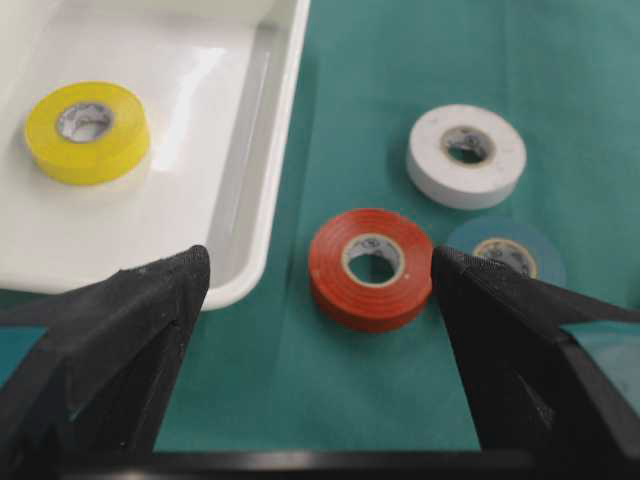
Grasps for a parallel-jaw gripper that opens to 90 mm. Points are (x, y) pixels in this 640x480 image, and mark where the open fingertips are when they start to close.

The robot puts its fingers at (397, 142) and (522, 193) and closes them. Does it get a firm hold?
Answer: Yes

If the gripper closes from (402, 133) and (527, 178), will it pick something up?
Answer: Yes

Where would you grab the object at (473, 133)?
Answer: [[398, 138], [526, 184]]

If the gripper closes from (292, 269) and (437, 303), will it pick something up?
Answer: Yes

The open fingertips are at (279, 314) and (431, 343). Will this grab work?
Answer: No

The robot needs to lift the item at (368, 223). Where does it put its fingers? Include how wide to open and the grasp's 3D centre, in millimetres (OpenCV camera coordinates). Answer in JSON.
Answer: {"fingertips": [[305, 308], [431, 243]], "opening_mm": 90, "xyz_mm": [36, 23, 374]}

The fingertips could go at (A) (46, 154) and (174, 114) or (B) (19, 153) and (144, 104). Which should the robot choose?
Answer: B

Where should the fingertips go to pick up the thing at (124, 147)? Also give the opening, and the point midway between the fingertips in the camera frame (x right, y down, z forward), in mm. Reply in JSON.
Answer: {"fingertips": [[21, 158], [158, 121]], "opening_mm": 90, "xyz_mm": [-144, -63, 418]}

